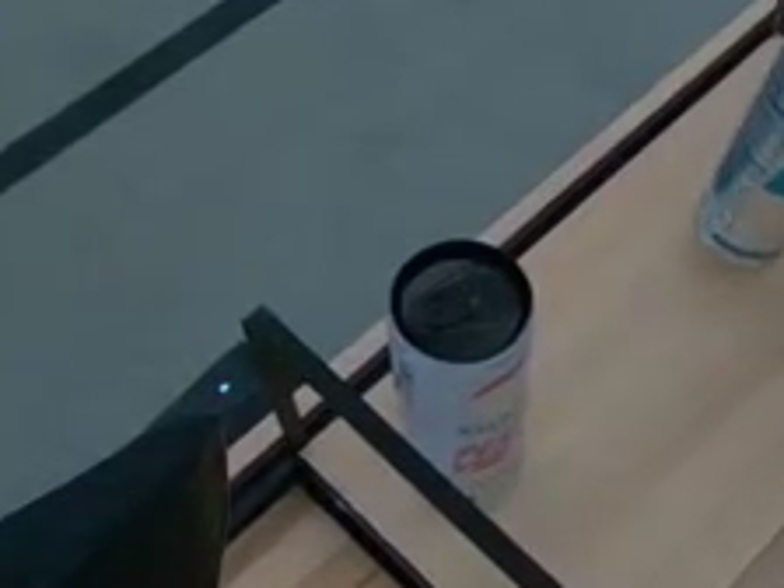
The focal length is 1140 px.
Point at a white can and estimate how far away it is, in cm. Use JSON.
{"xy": [456, 288], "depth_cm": 43.6}
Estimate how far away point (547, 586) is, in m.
0.395
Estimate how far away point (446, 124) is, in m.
1.821
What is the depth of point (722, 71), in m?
0.742
